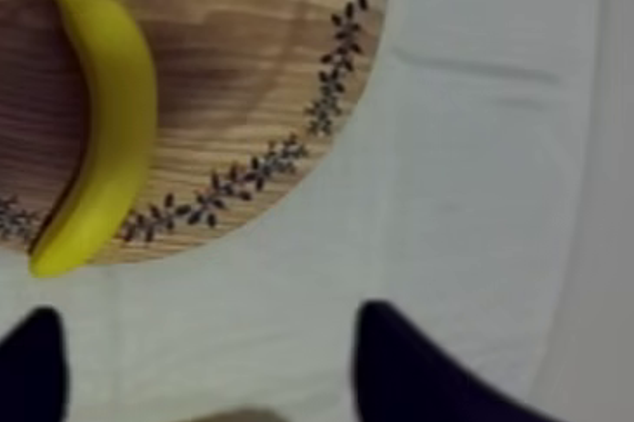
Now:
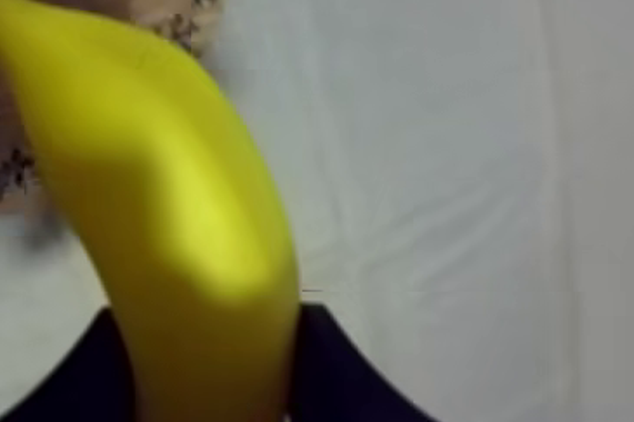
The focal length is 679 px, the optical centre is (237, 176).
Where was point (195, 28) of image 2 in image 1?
[304, 153]
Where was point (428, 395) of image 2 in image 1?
out of view
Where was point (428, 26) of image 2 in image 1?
[484, 208]
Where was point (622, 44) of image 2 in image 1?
out of view
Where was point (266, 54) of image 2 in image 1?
[349, 192]
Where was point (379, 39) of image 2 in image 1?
[443, 207]
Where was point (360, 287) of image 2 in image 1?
[347, 415]
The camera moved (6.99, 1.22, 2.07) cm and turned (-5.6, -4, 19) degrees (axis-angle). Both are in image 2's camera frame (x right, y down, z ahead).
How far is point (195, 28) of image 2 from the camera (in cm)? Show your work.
Match in image 1: (304, 153)
Lens distortion: small
Corrected for the turn = (304, 153) rotated by (5.6, 4, -19) degrees = (330, 58)
Shift in x = 330 − 195 = 135 px
Pixels from centre = 330 − 237 = 93 px
Depth = (focal length × move right − pixels from centre × move ahead) ÷ shift = (679 × 6.99 − 93 × 2.07) ÷ 135 = (4746.21 − 192.51) ÷ 135 = 4553.7 ÷ 135 = 33.7 cm
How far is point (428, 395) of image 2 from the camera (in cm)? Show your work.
Match in image 1: out of view, so can't triangulate
Estimated depth ≈ 47.0 cm
